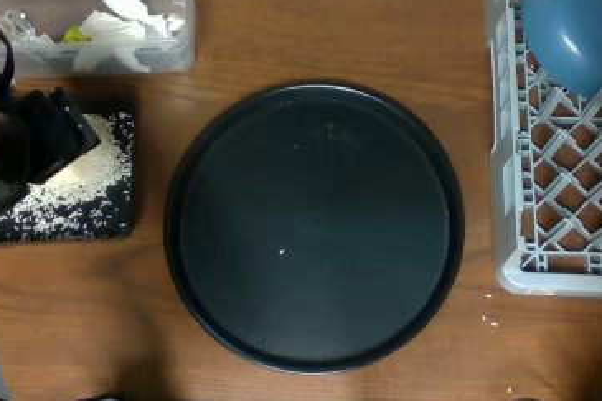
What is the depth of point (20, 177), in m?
0.659
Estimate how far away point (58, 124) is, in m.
0.671
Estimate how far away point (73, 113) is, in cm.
69.2
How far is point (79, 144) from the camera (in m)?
0.674
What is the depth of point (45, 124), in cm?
67.2
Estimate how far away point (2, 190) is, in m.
0.668
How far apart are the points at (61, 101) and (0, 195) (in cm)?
10.1
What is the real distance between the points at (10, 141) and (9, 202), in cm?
11.7
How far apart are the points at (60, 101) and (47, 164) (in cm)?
6.6
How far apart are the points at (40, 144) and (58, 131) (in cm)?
2.0
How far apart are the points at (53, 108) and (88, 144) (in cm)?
4.4
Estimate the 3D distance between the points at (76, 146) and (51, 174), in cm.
4.1
